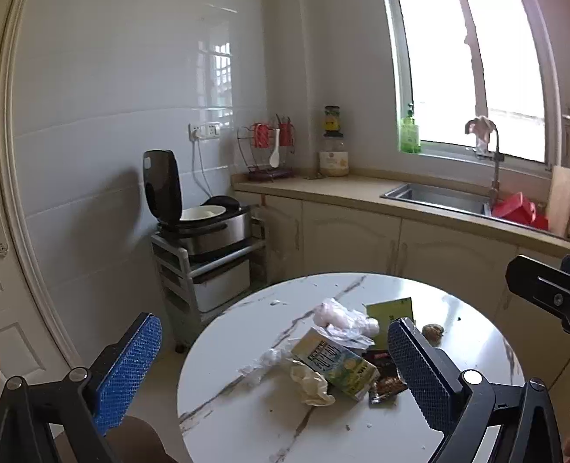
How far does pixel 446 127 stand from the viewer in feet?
4.512

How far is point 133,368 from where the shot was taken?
3.34 inches

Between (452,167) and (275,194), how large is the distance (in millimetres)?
969

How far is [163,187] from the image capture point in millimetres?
1103

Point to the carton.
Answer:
(333,365)

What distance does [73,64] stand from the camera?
85.3 cm

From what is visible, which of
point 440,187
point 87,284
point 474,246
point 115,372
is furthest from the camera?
point 440,187

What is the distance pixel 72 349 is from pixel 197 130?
1308 mm

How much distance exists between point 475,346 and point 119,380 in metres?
0.541

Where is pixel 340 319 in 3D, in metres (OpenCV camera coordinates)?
(0.096, 0.148, 0.466)

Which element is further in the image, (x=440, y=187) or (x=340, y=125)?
(x=340, y=125)

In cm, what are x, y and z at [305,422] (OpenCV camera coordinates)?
(3.0, 24.3, 30.9)

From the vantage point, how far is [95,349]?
1139mm

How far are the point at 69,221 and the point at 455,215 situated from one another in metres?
1.552

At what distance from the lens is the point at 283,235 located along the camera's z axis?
4.758ft

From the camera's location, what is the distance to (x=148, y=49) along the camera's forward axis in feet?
3.614

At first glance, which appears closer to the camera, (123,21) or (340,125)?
(123,21)

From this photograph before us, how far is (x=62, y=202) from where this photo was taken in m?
0.964
